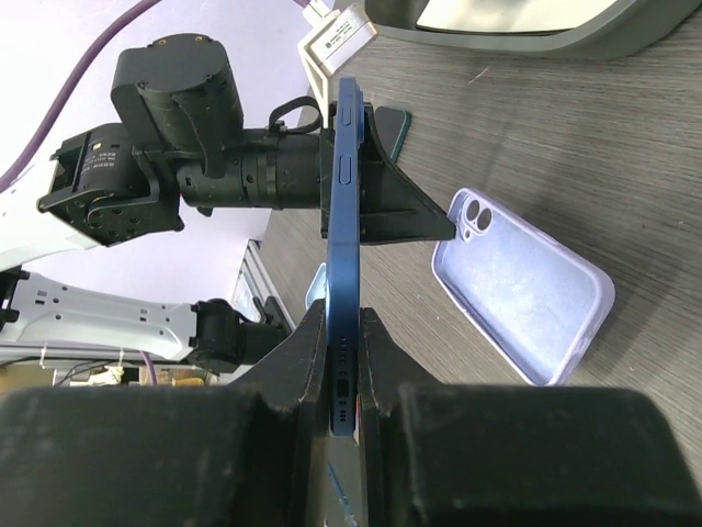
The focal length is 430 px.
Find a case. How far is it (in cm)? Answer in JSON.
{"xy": [534, 296], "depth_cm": 26.5}
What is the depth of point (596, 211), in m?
0.263
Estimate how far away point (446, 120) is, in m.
0.401
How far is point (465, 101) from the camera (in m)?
0.382
